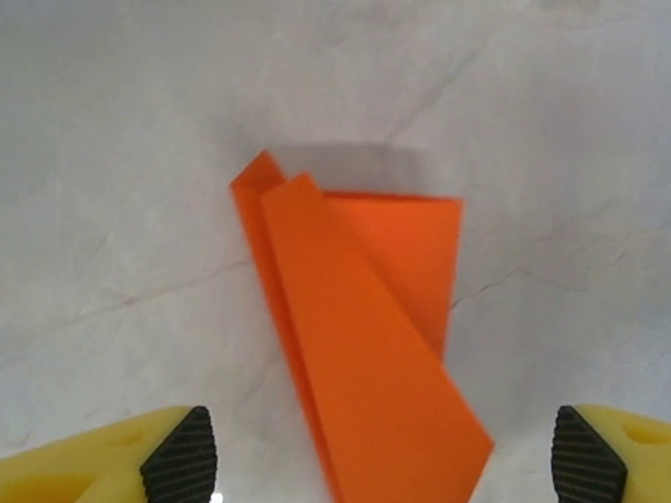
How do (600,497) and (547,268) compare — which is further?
(547,268)

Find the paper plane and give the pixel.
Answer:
(371,361)

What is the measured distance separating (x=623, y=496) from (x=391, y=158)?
0.152 meters

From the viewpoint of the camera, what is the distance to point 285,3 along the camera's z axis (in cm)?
17.3

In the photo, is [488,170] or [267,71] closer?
[267,71]

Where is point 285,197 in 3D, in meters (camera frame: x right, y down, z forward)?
(-0.014, -0.015, 0.171)

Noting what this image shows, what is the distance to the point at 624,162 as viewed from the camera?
311 millimetres

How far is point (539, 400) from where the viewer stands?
28.6cm

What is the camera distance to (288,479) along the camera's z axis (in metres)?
0.198

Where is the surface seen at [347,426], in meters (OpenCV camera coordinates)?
(0.004, 0.056, 0.196)

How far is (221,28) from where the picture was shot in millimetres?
163

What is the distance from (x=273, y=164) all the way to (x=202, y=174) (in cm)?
2.3

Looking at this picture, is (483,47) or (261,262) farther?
(483,47)

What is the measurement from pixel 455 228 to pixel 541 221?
84 millimetres

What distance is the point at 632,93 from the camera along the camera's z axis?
0.307 metres

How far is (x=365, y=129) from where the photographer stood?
198 millimetres

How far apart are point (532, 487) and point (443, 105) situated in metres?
0.193

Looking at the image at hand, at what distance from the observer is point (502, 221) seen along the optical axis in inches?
9.84
